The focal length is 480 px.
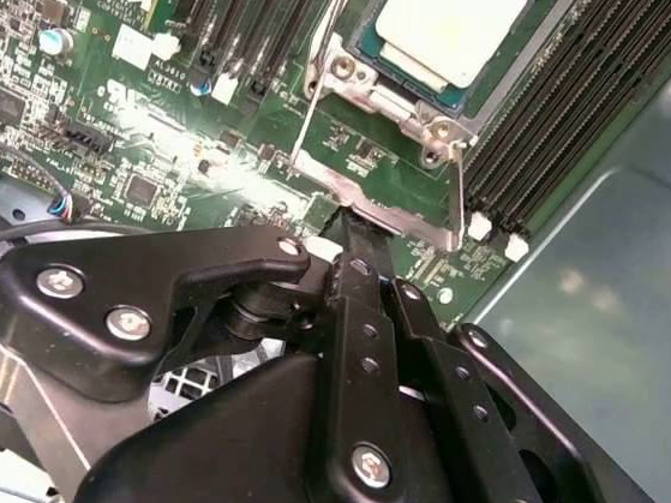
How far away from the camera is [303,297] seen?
0.113 metres

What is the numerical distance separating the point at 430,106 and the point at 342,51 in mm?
40

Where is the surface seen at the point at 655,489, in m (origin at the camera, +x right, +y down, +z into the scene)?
(0.086, 0.064, 0.128)

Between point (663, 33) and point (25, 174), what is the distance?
10.18 inches

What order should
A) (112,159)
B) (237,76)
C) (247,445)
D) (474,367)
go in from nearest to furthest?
(247,445) → (474,367) → (237,76) → (112,159)

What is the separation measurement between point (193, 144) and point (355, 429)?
0.158 metres

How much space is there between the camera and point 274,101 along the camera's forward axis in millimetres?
188

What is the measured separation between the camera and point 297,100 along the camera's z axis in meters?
0.189

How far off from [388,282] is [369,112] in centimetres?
8.4

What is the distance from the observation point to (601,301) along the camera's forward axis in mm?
173

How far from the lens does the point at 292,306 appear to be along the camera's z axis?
0.114 meters

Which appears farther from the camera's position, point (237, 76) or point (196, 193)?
point (196, 193)

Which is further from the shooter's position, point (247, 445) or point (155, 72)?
point (155, 72)

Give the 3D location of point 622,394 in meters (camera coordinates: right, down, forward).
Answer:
(0.090, 0.045, 0.150)

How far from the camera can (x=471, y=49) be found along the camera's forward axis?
175mm

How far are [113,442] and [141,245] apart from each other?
37 millimetres

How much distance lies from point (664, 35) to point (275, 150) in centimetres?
15.4

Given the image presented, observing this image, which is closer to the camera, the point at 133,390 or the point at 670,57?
the point at 133,390

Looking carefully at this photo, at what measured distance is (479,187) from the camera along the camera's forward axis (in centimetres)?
20.7

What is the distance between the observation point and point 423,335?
0.359ft

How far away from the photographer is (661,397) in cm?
13.8

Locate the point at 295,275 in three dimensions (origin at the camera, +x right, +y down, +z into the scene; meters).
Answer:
(-0.009, 0.006, 0.112)

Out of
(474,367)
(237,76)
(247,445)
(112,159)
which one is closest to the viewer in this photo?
(247,445)
